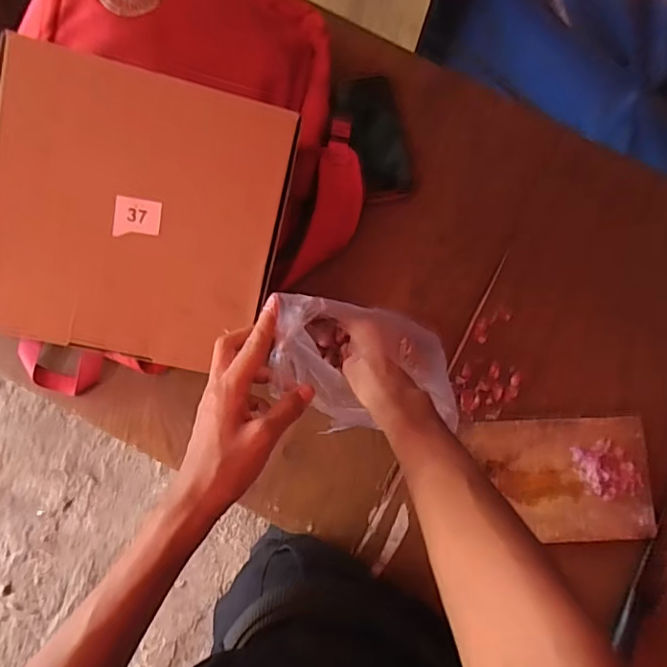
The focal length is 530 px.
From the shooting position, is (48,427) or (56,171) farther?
(48,427)

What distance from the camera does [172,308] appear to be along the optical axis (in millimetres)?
515

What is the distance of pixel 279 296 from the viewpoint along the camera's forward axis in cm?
41.6

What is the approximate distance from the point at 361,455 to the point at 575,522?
9.79 inches

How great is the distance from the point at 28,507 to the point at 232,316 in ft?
3.649

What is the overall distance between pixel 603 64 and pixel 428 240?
1.831 feet

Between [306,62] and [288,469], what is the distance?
0.471 meters

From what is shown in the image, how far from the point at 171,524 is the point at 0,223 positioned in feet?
1.069

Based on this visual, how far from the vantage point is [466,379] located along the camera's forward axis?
635 millimetres

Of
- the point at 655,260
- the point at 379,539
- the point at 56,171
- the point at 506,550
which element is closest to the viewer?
the point at 506,550

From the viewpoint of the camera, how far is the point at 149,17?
53.2 centimetres

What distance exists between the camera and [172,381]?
24.41 inches

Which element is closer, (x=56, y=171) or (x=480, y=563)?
(x=480, y=563)

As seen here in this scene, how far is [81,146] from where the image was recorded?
470 millimetres

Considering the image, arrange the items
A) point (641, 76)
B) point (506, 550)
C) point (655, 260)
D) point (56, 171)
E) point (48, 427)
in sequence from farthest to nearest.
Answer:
point (48, 427), point (641, 76), point (655, 260), point (56, 171), point (506, 550)

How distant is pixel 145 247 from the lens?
1.645 feet

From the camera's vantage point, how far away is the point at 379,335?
0.512 metres

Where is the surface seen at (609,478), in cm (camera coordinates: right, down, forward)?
(31.1, 16.4, 60.1)

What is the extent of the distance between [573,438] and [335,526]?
292 millimetres

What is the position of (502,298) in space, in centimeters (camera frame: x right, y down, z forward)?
(20.7, -4.3, 65.3)

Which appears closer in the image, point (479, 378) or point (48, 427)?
point (479, 378)

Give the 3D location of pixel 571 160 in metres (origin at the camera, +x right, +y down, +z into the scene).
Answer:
(0.305, -0.222, 0.683)

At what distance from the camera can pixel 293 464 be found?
61.3cm
